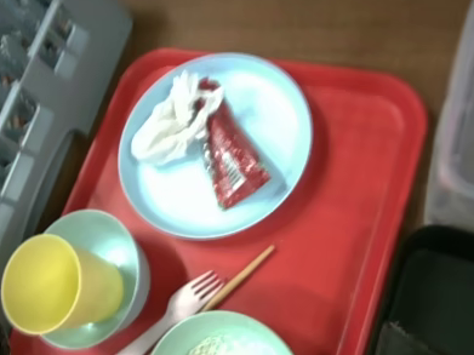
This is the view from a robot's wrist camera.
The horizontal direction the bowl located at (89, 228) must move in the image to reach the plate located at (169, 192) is right.
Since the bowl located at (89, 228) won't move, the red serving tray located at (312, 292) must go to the left in the image to meet it.
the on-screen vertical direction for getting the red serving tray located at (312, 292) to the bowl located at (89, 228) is up
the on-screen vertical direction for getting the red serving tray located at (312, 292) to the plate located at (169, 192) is up
